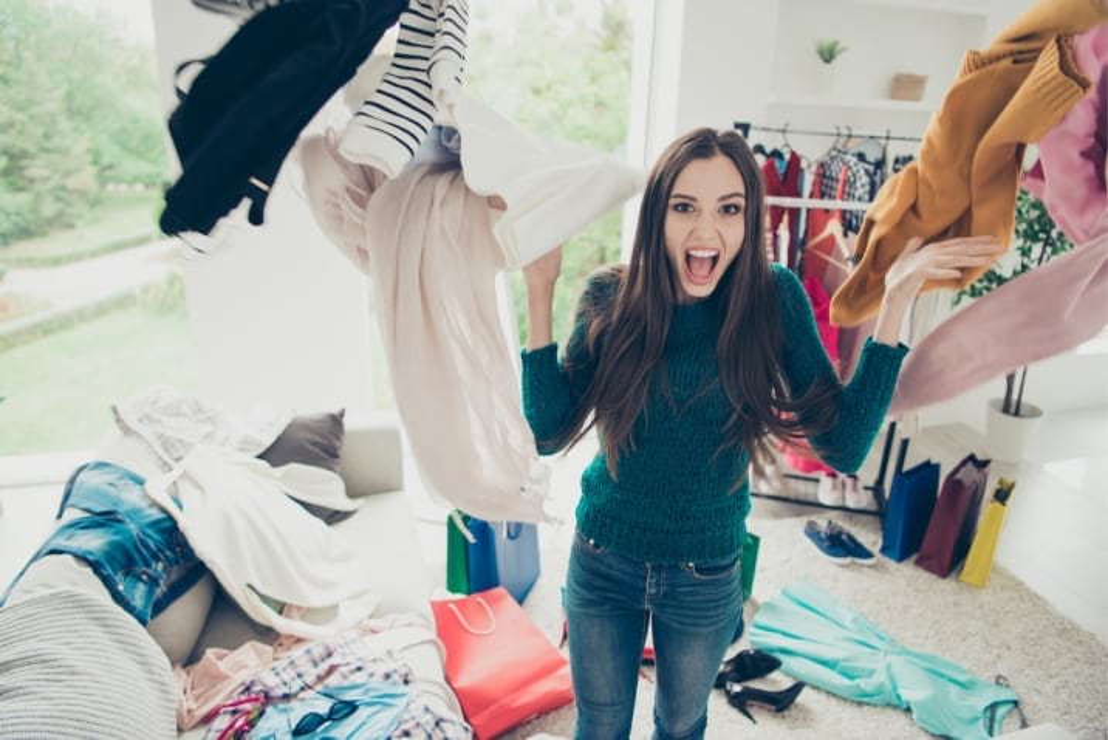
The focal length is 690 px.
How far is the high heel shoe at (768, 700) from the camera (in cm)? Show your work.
Edges: (722, 689), (804, 688)
Actual span parallel to the image plane ≈ 22.5 cm
Apparent span = sqrt((804 - 722)^2 + (689 - 688)^2) = 82 px
Depth = focal length * actual span / apparent span = 690 * 22.5 / 82 = 189.3 cm
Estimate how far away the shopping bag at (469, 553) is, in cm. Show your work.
Edges: (465, 514), (465, 594)
Actual span parallel to the image plane ≈ 25.0 cm
Apparent span = 594 - 514 = 80 px
Depth = focal length * actual span / apparent span = 690 * 25.0 / 80 = 215.6 cm
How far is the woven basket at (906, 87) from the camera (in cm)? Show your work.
Edges: (889, 87), (925, 87)
Actual span parallel to the image plane ≈ 15.5 cm
Apparent span = 925 - 889 = 36 px
Depth = focal length * actual span / apparent span = 690 * 15.5 / 36 = 297.1 cm
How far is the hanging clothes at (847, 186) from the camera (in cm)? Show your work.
Edges: (847, 149), (848, 233)
Actual span parallel to the image plane ≈ 30.4 cm
Apparent span = sqrt((848 - 847)^2 + (233 - 149)^2) = 84 px
Depth = focal length * actual span / apparent span = 690 * 30.4 / 84 = 249.7 cm
